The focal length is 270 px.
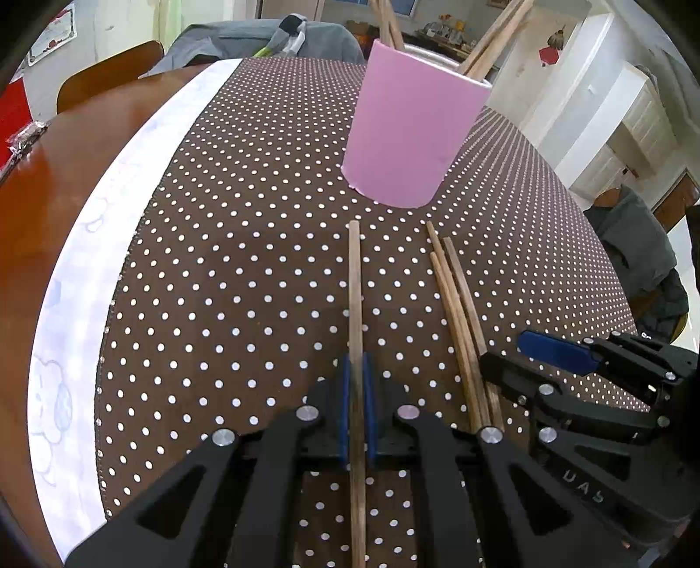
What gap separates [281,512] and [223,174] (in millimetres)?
199

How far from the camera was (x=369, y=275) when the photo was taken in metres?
0.15

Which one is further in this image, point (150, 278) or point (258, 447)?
point (150, 278)

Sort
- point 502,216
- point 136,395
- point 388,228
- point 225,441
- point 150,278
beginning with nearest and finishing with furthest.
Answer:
point 225,441 < point 136,395 < point 150,278 < point 388,228 < point 502,216

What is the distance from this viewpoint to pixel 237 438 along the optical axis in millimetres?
63

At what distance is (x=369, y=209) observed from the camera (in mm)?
180

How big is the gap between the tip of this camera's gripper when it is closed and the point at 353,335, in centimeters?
1.4

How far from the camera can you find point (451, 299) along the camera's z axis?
0.15m

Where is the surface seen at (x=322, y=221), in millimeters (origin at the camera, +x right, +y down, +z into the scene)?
(-19, -44, 165)

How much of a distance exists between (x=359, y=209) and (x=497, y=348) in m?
0.13

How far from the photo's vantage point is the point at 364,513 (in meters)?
0.09

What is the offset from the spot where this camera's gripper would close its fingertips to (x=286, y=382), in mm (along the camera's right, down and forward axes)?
(-29, 6, -15)

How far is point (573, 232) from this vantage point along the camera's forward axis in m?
0.26

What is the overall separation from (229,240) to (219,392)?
85 millimetres

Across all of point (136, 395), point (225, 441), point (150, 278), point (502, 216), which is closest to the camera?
point (225, 441)

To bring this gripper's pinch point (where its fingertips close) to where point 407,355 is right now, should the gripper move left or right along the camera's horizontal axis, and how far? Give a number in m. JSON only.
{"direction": "right", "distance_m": 0.029}

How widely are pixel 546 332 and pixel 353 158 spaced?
195mm

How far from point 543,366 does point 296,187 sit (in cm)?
21.6

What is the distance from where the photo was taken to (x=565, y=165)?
207.3 centimetres

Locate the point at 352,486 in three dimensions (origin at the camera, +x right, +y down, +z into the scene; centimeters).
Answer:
(0.0, 8.5, 9.5)

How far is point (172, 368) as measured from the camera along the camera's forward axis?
103mm

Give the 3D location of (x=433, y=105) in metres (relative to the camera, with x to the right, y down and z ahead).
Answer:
(0.045, -0.103, 0.117)

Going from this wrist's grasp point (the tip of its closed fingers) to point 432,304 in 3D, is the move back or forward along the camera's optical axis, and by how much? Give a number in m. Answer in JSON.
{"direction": "forward", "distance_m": 0.023}

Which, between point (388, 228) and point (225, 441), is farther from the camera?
point (388, 228)

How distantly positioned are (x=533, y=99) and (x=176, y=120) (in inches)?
137.38

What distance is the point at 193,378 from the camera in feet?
0.34
